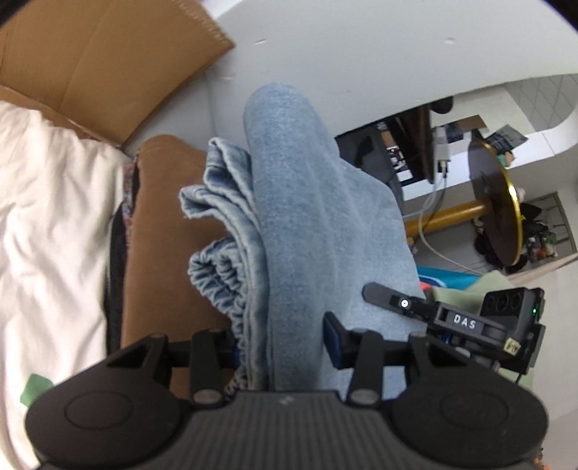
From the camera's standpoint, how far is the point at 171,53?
0.179m

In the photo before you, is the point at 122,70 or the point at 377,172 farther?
the point at 377,172

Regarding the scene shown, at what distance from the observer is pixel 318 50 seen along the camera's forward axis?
23.2 centimetres

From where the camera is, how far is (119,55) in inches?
6.50

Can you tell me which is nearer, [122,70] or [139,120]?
[122,70]

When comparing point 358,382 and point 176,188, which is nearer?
point 358,382

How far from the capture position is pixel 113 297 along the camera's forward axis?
0.201m

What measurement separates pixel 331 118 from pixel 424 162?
0.385 m

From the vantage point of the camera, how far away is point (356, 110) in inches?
12.61

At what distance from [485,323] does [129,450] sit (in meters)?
0.249

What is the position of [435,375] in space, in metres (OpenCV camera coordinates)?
(0.042, 0.035, 0.061)

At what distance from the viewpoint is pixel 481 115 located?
2.025 metres

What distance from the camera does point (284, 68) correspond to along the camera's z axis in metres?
0.254

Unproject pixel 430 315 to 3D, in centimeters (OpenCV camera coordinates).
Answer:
(12.1, 5.4, 19.7)

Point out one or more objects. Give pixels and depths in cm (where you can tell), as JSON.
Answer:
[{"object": "brown cloth", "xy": [158, 246], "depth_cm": 16.5}, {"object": "folded denim garment", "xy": [325, 231]}]

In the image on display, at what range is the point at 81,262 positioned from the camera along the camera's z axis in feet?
0.627

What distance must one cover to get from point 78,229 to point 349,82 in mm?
345

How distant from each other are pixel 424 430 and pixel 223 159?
14.1 cm
